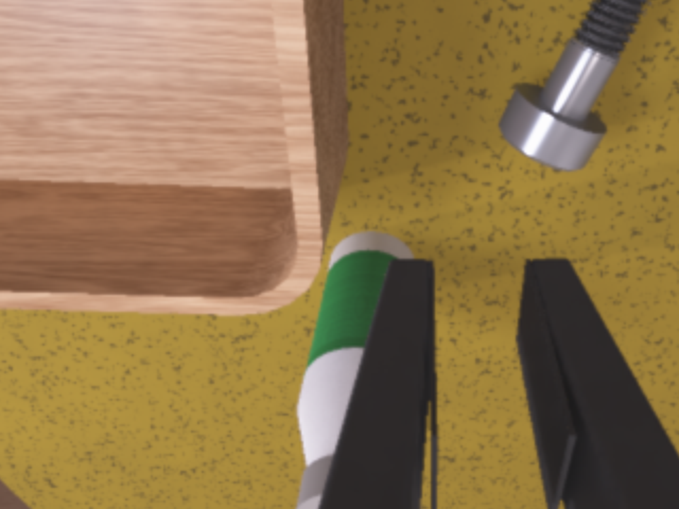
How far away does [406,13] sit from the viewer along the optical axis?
0.200 meters

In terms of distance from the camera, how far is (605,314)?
274 mm

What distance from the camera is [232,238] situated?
22.0cm

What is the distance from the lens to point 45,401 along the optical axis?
0.368 meters

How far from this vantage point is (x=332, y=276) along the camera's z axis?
24.8cm

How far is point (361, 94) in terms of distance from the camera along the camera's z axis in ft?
0.727
